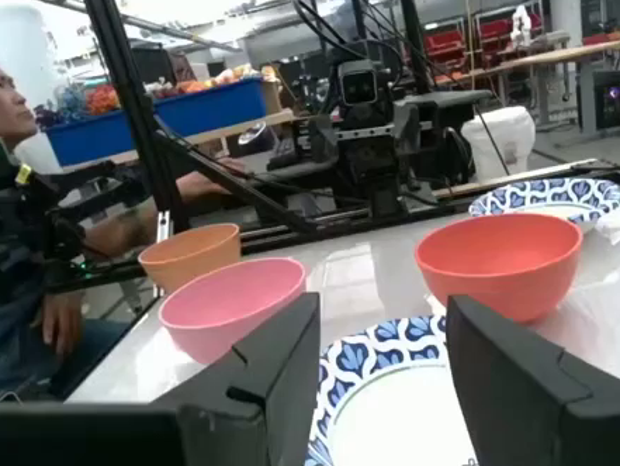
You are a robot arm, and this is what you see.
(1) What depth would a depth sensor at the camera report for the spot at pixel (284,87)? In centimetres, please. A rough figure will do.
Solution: 241
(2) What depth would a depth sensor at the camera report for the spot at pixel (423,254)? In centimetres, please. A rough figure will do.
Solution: 46
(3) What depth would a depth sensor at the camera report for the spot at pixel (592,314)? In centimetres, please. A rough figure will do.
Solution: 39
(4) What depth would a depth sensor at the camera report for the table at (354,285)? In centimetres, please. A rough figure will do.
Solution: 56
